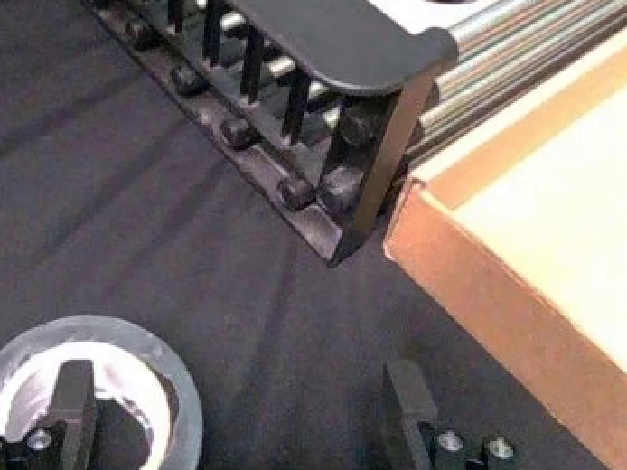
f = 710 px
Question: distance camera pixel [411, 194]
Answer: 219 mm

Question: distance camera pixel [275, 241]
Answer: 242 mm

Question: distance camera the silver tape located at [172, 429]
Answer: 171 mm

Question: distance camera pixel [580, 103]
Answer: 282 mm

Question: distance camera pixel [250, 96]
Answer: 245 mm

